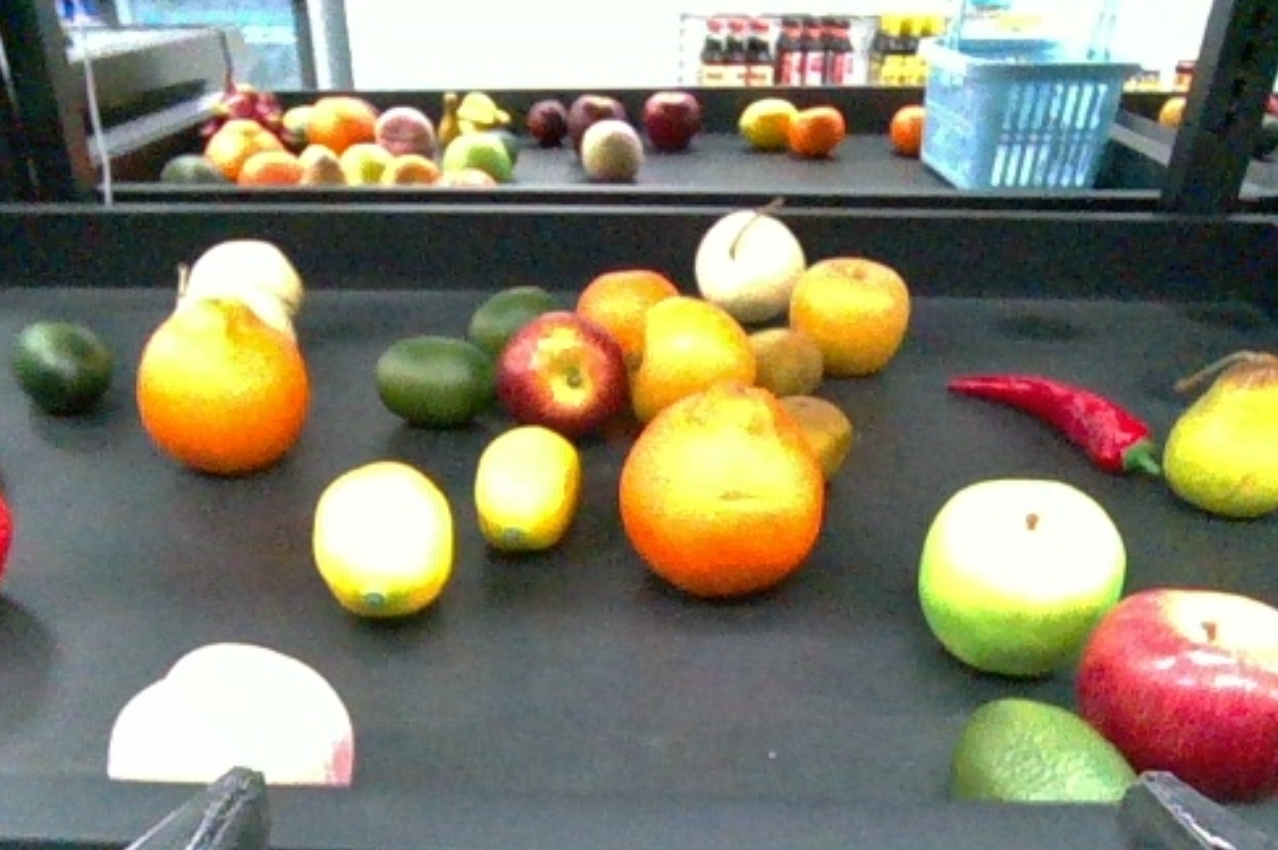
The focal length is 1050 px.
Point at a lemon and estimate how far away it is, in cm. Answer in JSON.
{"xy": [384, 533], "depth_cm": 47.6}
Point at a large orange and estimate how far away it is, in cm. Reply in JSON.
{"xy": [725, 486], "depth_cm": 47.9}
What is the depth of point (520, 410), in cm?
65.8
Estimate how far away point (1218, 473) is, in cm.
56.7
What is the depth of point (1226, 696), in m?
0.339
